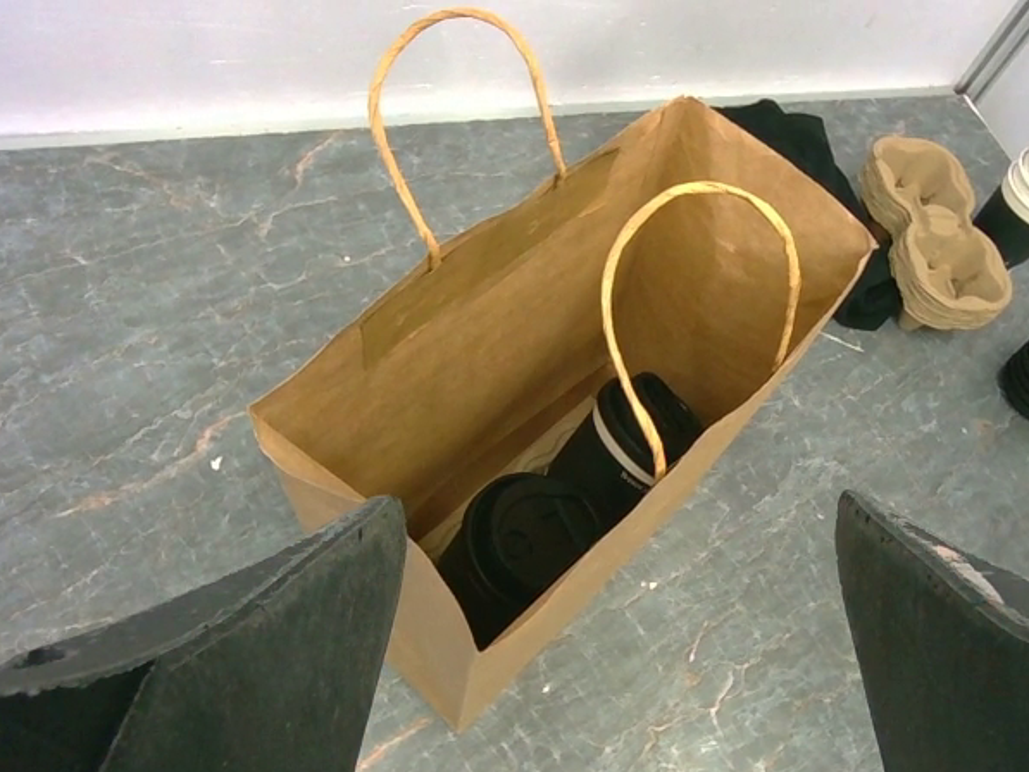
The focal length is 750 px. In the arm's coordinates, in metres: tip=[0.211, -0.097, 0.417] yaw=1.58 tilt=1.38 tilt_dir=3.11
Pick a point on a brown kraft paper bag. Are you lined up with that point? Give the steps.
Brown kraft paper bag: at (435, 404)
Spot straight below the gripper: (496, 724)
Gap right in the image: about -0.054 m
Gap up in the image: about 0.138 m
Image right, in the arm's axes = (cos(yaw), sin(yaw)) = (cos(1.58), sin(1.58)) = (-0.009, 1.000)
Image up, in the arm's axes = (-sin(yaw), cos(yaw)) = (-1.000, -0.009)
Move = gap right * image right + gap up * image up = -0.054 * (-0.009, 1.000) + 0.138 * (-1.000, -0.009) = (-0.138, -0.055) m
New position = tip + move = (0.211, -0.097) + (-0.138, -0.055) = (0.073, -0.152) m
Distance to move = sqrt((-0.138)^2 + (-0.055)^2) = 0.149 m
Lined up (within 0.02 m)? 0.149 >= 0.02, so no
